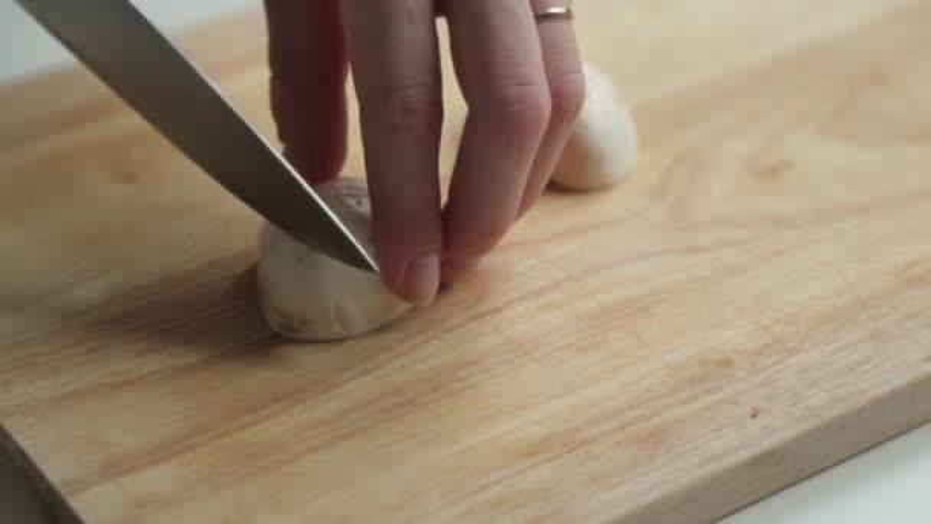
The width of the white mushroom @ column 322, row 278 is 1.5 inches.
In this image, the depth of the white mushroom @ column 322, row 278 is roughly 18.6 inches.
